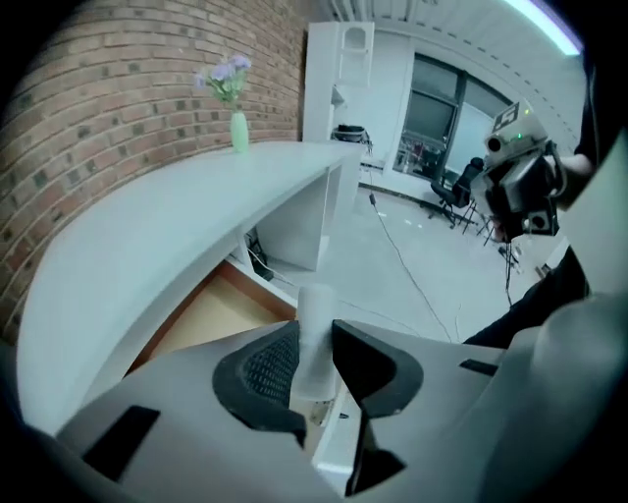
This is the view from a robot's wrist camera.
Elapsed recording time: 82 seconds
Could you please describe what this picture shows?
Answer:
A wide-angle view from a gripper shows its dark fingers holding a white cylindrical object near an open drawer under a white counter, with a person holding a similar-looking device on the right.
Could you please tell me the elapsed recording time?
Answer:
The elapsed recording time is 82 seconds.
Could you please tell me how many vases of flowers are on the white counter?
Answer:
There is one vase of flowers on the counter.
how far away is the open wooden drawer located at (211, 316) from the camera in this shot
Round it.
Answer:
0.27 m
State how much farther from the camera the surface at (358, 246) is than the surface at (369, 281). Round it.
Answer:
0.29 m
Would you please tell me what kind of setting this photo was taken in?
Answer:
It was taken indoors, in a room with a brick wall, a white counter and a pale floor.
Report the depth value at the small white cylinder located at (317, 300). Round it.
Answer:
0.12 m
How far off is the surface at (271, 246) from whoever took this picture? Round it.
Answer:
1.11 m
